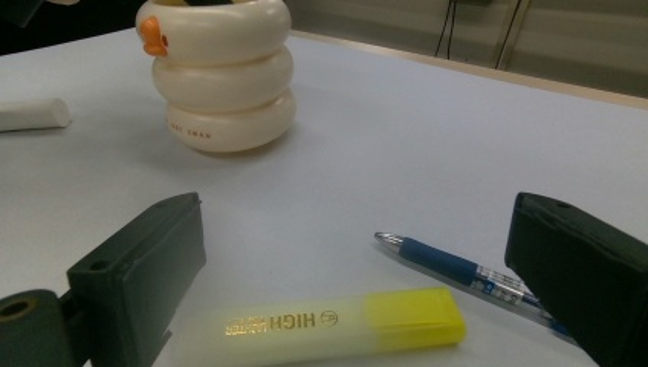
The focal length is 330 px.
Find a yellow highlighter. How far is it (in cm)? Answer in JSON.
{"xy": [376, 323], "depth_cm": 13.5}
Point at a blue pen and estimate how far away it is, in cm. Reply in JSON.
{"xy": [476, 277], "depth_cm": 16.0}
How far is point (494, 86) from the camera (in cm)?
36.7
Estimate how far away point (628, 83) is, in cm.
119.6
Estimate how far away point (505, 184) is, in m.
0.23
